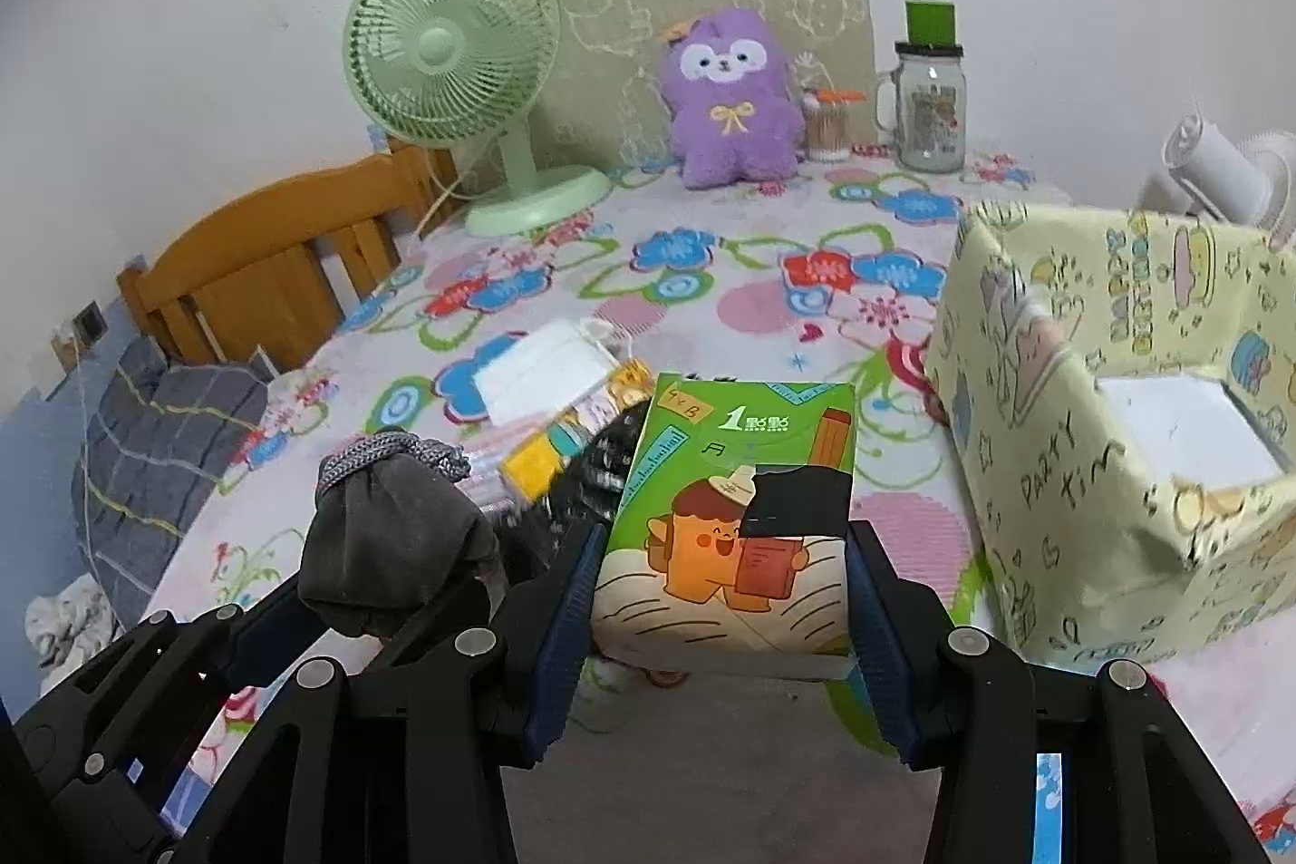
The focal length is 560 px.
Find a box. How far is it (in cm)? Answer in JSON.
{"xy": [722, 571], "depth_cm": 10.4}
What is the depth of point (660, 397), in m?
0.139
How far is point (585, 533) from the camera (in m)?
0.110
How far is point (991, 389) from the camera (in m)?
0.170
